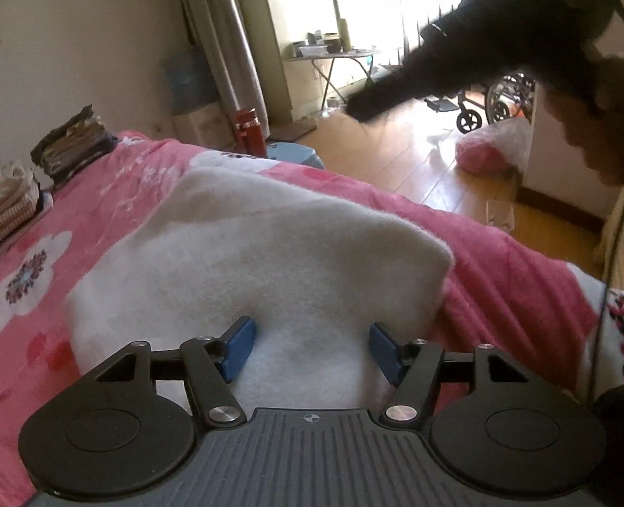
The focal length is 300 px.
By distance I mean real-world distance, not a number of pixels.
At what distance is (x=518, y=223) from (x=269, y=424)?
1.206m

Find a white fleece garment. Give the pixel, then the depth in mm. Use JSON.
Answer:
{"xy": [252, 250], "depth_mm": 194}

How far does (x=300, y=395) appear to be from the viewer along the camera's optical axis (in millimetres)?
139

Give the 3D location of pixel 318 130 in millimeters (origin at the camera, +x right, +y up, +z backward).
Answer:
(44, 810, -1868)

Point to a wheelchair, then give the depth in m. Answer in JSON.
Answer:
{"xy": [500, 102], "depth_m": 1.328}

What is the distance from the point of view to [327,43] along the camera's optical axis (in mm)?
1597

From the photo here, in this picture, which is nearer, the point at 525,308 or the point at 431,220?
the point at 525,308

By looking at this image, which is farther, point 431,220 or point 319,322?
point 431,220

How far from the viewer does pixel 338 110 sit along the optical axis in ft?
6.704

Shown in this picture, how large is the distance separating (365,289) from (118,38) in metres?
1.985

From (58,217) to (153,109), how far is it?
4.536ft

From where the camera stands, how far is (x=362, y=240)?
0.183m

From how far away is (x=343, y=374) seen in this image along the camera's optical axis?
0.479 feet

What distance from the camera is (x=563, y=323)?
0.493 ft

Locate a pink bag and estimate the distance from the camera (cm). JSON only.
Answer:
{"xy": [492, 150], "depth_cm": 108.9}

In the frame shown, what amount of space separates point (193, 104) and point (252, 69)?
0.412m

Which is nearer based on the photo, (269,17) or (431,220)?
(431,220)

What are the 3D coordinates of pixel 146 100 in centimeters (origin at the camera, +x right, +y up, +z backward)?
(-101.8, 94.8, -147.8)

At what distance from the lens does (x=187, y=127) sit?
5.352 ft

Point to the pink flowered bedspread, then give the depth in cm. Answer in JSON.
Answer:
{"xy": [112, 202], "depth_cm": 45.3}

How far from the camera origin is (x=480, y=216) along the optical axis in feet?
3.372
